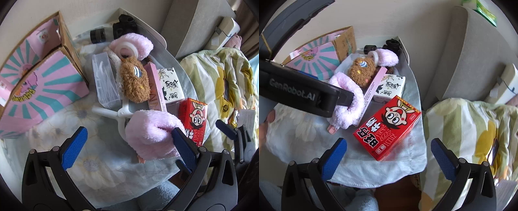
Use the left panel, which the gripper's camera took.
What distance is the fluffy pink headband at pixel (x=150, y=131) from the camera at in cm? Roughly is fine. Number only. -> 10
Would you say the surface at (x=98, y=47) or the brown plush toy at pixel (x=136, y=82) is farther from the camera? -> surface at (x=98, y=47)
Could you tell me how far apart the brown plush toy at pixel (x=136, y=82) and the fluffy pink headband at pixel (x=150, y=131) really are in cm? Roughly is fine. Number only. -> 7
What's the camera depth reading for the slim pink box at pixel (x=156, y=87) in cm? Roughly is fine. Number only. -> 16
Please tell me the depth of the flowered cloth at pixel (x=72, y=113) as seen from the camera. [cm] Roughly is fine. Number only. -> 17
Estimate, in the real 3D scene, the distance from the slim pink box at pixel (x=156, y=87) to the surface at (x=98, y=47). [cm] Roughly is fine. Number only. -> 18
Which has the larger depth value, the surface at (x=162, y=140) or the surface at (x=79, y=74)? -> surface at (x=79, y=74)
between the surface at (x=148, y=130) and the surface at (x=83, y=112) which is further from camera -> surface at (x=83, y=112)
